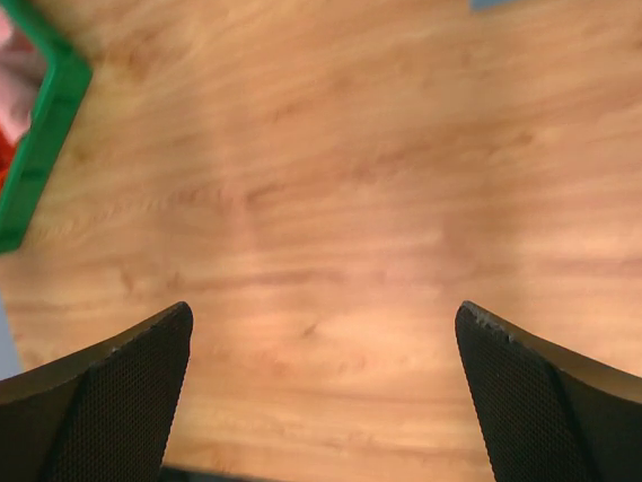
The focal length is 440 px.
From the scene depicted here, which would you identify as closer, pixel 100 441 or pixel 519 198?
pixel 100 441

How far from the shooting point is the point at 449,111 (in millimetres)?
384

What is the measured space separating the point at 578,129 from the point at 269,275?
0.334 meters

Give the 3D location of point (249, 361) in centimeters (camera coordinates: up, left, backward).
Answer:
(-14.9, 8.8, -53.8)

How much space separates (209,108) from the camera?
0.494 m

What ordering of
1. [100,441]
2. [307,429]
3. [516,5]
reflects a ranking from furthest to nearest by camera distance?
[307,429]
[516,5]
[100,441]

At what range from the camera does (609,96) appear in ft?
1.087

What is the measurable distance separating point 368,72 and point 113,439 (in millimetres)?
384

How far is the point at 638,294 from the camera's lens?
0.346m

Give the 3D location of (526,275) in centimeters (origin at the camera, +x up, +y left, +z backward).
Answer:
(-3.1, -18.1, -38.1)

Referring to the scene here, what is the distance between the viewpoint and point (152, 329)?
114 mm

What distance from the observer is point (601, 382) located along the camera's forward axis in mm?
78

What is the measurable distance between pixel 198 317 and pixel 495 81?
432mm

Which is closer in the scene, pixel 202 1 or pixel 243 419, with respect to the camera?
pixel 202 1

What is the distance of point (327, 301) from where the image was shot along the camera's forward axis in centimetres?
47.5

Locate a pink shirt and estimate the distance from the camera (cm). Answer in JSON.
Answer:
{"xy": [0, 49], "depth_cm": 51.9}

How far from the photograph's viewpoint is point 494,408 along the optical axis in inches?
4.49

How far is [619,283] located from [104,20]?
2.045 ft
